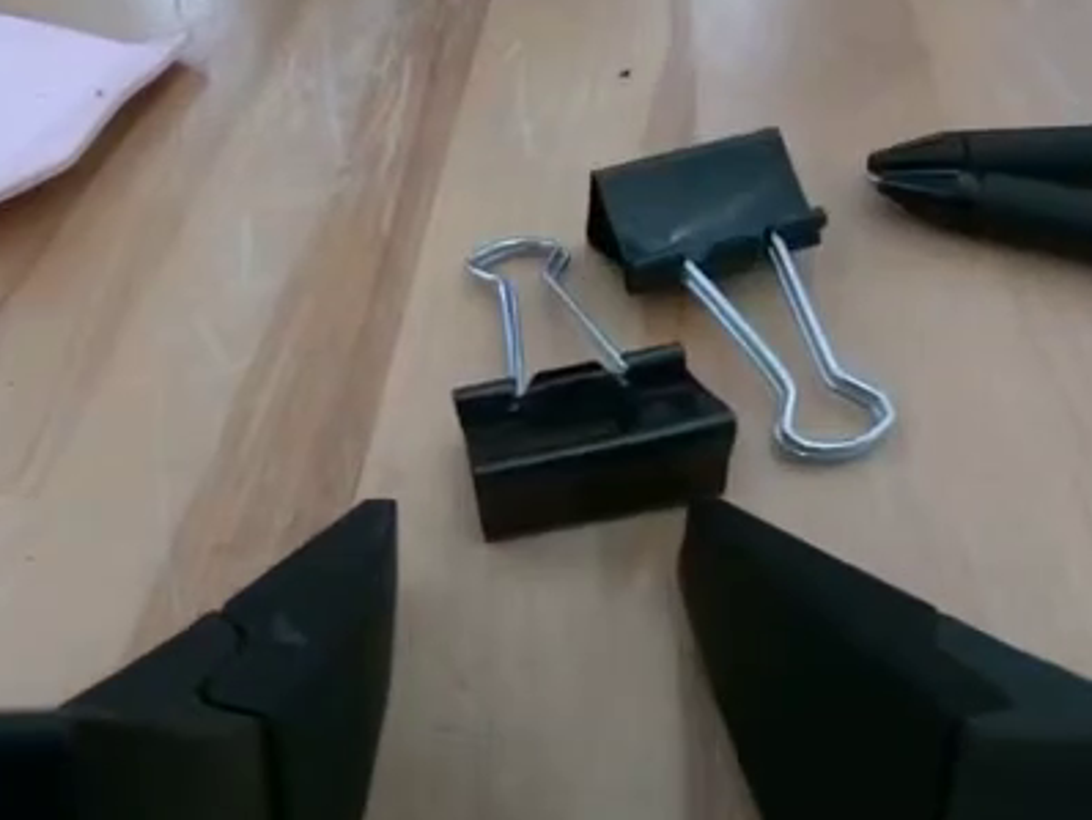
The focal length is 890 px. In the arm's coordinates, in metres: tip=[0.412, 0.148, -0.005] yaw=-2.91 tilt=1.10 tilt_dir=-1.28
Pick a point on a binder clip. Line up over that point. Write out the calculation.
Binder clip: pixel (596, 437)
Spot straight below the gripper: (543, 534)
Offset right in the image ≈ 0.007 m
Offset up in the image ≈ 0.009 m
Image right, in the arm's axes = (cos(yaw), sin(yaw)) = (cos(-2.91), sin(-2.91)) = (-0.973, -0.230)
Image up, in the arm's axes = (-sin(yaw), cos(yaw)) = (0.230, -0.973)
Move = offset right × image right + offset up × image up = 0.007 × (-0.973, -0.230) + 0.009 × (0.230, -0.973) = (-0.005, -0.010) m
New position = tip + move = (0.412, 0.148) + (-0.005, -0.010) = (0.407, 0.138) m
Distance to move = √((-0.005)² + (-0.010)²) = 0.011 m
Lined up before moving (within 0.02 m)? 0.011 < 0.02, so yes
